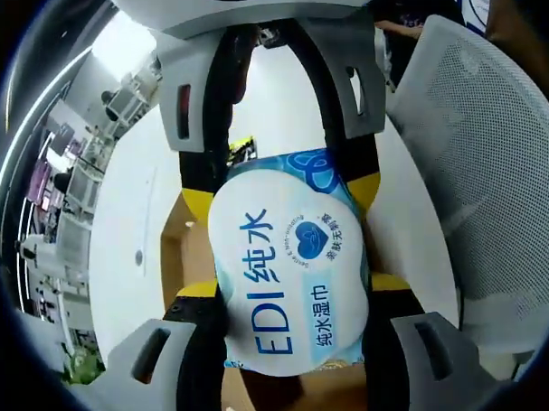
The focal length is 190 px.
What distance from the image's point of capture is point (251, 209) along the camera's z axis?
0.300 ft

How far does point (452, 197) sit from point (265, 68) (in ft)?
1.79

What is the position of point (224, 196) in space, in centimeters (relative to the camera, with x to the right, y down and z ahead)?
(-2.5, -0.4, 9.6)

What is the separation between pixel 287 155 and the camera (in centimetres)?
10.4

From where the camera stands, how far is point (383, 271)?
8.00 inches

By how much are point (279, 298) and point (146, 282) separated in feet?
1.39

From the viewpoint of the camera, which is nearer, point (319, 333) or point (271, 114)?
point (319, 333)

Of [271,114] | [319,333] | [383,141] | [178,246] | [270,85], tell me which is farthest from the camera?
[270,85]

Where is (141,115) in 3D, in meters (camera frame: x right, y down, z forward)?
(-2.310, -1.482, 2.422)

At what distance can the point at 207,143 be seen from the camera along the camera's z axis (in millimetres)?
85

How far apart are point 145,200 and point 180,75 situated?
0.49 metres

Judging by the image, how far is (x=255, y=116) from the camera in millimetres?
377

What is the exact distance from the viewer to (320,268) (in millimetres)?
79

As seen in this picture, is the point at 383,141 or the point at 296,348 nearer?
the point at 296,348

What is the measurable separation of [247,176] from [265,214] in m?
0.02

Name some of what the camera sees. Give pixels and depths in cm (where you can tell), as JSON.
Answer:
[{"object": "round white table", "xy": [126, 219], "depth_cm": 45.8}, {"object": "grey mesh chair", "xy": [496, 164]}]

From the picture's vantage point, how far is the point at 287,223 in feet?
0.28

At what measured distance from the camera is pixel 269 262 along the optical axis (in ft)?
0.28
